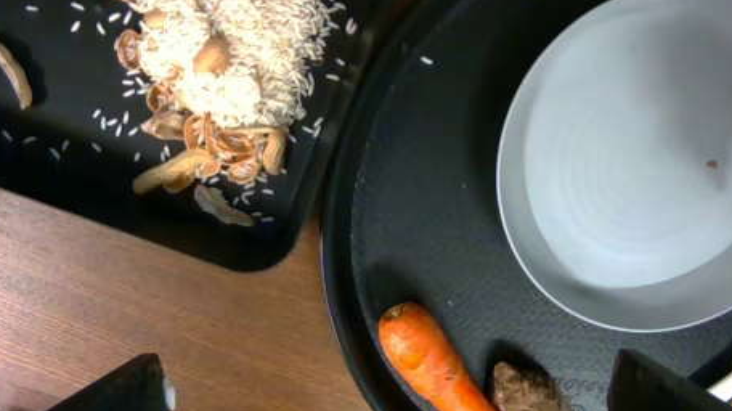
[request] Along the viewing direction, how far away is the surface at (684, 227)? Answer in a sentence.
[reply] I'd say 293 mm.
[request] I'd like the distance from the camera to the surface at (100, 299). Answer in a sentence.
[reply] It's roughly 299 mm from the lens.
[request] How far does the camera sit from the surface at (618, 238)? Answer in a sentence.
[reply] That's 294 mm.
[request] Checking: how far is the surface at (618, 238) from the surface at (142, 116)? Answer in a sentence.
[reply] It comes to 271 mm.
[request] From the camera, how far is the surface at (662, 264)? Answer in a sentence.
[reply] I'd estimate 298 mm.
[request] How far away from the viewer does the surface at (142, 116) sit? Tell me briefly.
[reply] Estimated at 275 mm.
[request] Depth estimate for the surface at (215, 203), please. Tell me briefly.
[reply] About 284 mm from the camera.
